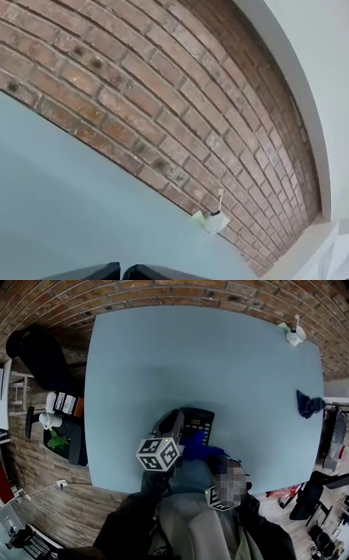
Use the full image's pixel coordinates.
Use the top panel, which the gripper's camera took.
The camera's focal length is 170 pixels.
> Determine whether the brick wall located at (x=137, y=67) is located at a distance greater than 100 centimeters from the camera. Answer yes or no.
No.
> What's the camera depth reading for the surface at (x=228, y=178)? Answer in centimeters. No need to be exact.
Approximately 70 centimeters.
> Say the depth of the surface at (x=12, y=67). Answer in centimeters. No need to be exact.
Approximately 33 centimeters.
